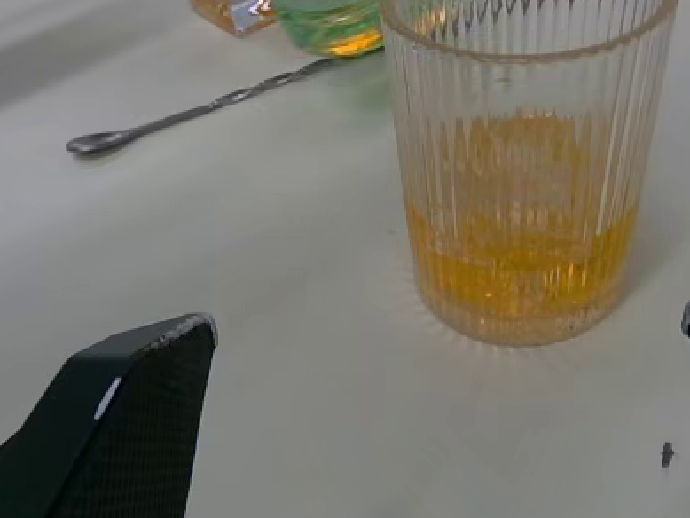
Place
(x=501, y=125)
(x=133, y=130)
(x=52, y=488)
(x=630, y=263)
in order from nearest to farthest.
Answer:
(x=52, y=488) → (x=501, y=125) → (x=630, y=263) → (x=133, y=130)

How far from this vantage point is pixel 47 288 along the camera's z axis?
248 millimetres

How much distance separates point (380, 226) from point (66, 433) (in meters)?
0.190

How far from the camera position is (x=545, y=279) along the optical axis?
18.5 centimetres

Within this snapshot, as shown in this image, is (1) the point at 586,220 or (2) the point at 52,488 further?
(1) the point at 586,220

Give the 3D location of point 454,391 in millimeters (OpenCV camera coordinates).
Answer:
(31, 37, 196)

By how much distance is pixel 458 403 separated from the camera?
0.192 metres

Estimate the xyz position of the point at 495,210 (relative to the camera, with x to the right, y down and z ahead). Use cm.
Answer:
(3.7, -1.2, 17.1)

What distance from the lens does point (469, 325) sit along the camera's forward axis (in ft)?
0.671

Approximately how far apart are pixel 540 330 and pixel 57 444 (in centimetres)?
15.7

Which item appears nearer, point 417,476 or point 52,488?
point 52,488

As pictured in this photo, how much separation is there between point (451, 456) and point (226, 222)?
0.412 feet

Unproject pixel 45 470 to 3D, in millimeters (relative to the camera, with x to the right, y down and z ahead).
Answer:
(-26, 18, 61)

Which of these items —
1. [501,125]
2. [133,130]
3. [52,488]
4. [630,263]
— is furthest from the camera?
[133,130]

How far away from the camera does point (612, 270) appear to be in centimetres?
19.4

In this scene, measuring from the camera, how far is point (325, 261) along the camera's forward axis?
0.786 feet

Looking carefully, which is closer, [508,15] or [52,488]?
[52,488]

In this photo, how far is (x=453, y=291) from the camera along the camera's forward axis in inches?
7.90

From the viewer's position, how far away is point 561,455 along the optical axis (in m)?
0.176

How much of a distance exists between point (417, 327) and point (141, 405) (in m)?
0.146

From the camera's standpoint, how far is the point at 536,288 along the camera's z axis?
0.187 meters

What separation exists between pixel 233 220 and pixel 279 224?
0.71 inches

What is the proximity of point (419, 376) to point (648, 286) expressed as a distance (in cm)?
7.7
